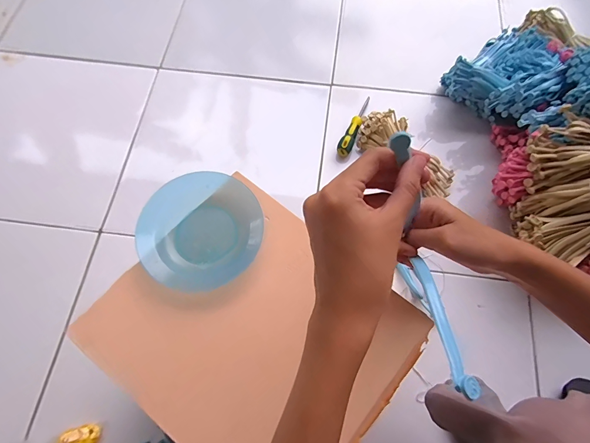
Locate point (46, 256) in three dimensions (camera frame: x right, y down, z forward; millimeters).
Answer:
(-486, 69, 676)

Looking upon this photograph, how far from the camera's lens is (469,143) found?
0.720 metres

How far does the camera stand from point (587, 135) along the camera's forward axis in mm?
470

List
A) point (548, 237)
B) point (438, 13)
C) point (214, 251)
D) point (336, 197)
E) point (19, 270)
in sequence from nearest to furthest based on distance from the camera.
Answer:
point (336, 197) → point (214, 251) → point (548, 237) → point (19, 270) → point (438, 13)

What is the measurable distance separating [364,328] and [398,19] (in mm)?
1241

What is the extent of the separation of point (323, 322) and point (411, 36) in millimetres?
1239

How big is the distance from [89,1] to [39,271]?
0.701m

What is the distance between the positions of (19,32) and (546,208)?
1.171 m

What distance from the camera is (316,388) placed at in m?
0.191

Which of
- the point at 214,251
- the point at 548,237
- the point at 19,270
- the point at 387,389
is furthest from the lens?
the point at 19,270

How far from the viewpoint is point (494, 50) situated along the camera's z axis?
0.704 metres

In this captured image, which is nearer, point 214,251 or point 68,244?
point 214,251

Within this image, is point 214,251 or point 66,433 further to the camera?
point 66,433

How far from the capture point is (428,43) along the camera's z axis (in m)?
1.112

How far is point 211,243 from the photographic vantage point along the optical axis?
371 mm

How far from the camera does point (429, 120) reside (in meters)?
0.757

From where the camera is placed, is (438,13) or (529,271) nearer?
(529,271)

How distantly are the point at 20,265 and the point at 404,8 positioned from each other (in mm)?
1249

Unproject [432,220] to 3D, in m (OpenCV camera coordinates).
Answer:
(0.124, -0.001, 0.290)

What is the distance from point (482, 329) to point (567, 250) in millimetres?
185

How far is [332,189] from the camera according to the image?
19.9 cm

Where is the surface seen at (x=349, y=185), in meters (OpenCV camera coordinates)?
(0.033, -0.022, 0.197)

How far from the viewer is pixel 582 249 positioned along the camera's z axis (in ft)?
1.565
